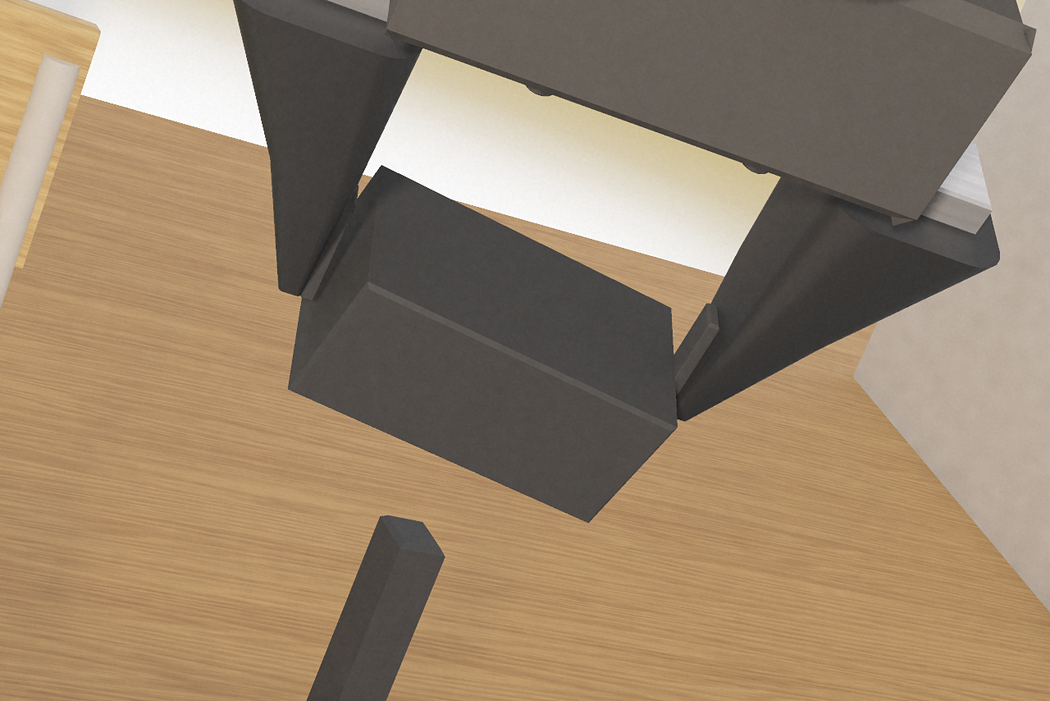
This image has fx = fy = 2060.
Measured in 3D, the distance from point (241,671) to the block seen at (487,349) is 2.26 m.
Looking at the block seen at (487,349) and point (1020,698), the camera sits closer to the block seen at (487,349).
Comparing point (186,383) and point (358,258), the more distant object is point (186,383).
The distance between the camera and point (207,465) comes out to 3.09 m.
Of the pair point (453,677) and point (263,151), the one farther out is point (263,151).
